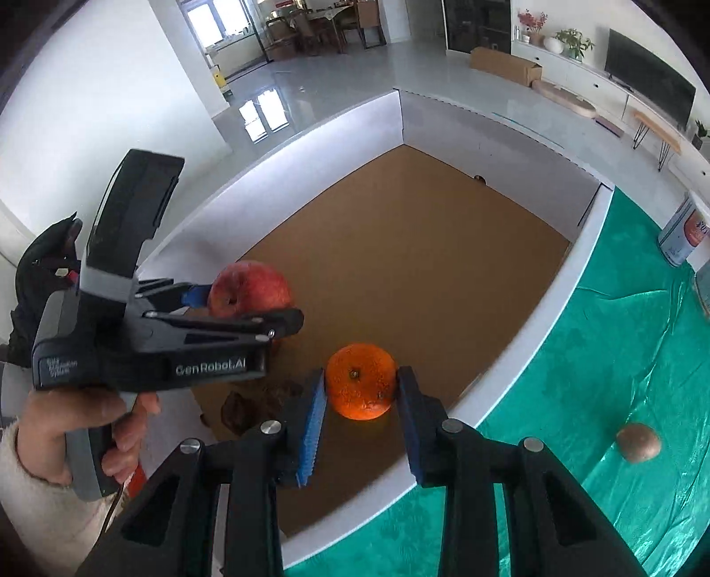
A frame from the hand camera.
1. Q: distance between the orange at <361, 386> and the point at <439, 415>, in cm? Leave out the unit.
3.4
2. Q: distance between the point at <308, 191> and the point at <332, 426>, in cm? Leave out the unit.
26.8
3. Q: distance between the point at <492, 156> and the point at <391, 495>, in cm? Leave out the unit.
32.3
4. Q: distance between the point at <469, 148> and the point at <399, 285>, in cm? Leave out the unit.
19.0
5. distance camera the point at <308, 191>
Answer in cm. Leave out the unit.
31.7
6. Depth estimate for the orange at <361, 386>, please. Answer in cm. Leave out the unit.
10.9
